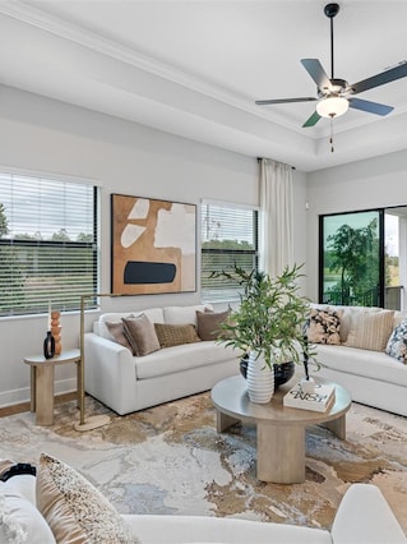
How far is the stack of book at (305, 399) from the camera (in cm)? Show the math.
Opposite edges: (283, 398), (334, 398)
Real size: about 33.0 cm
Apparent size = 334 - 283 = 51 px
Focal length: about 390 px
Depth = focal length * real size / apparent size = 390 * 33.0 / 51 = 252.4 cm
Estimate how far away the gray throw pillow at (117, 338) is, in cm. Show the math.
Opposite edges: (119, 321), (131, 352)
Real size: about 30.7 cm
Apparent size = sqrt((131 - 119)^2 + (352 - 321)^2) = 33 px
Depth = focal length * real size / apparent size = 390 * 30.7 / 33 = 362.8 cm
